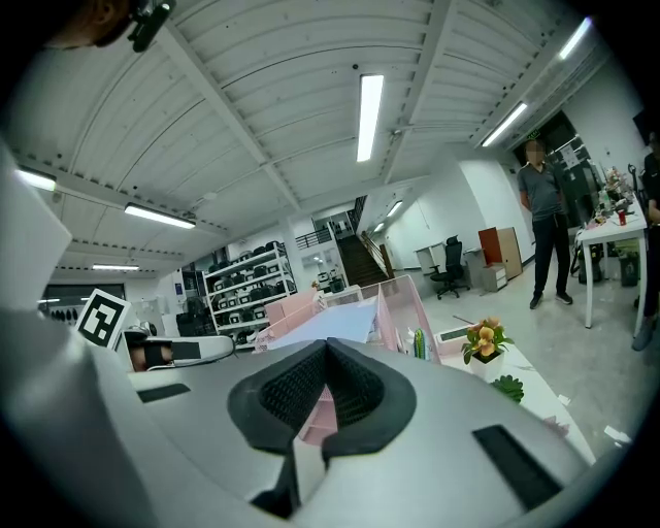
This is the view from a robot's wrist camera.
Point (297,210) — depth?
roughly 3.39 m

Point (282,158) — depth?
roughly 1.82 m

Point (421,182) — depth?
roughly 3.46 m

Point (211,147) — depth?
roughly 1.36 m

